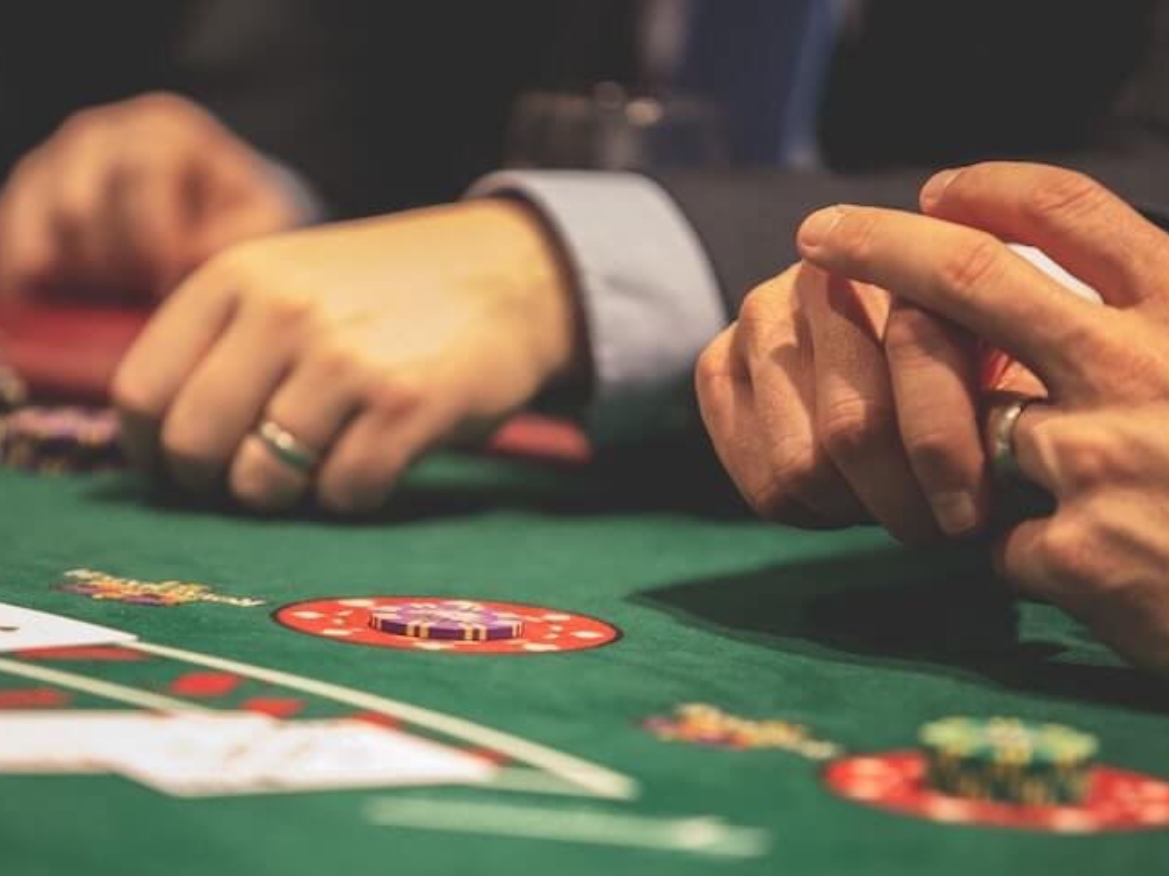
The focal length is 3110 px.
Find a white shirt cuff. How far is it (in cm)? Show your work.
Location: (630, 290)
Edge pixels: (579, 171), (677, 428)
Apparent size = sqrt((677 - 579)^2 + (428 - 171)^2) = 275 px
Actual size: about 8.9 cm
Distance = focal length * actual size / apparent size = 3110 * 8.9 / 275 = 100.7 cm
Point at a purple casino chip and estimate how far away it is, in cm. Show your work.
Location: (446, 621)
Edge pixels: (370, 618), (522, 625)
Apparent size = sqrt((522 - 370)^2 + (625 - 618)^2) = 152 px
Actual size: about 3.7 cm
Distance = focal length * actual size / apparent size = 3110 * 3.7 / 152 = 75.7 cm
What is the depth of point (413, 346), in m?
0.96
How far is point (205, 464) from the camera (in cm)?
96.7
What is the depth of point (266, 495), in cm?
96.2
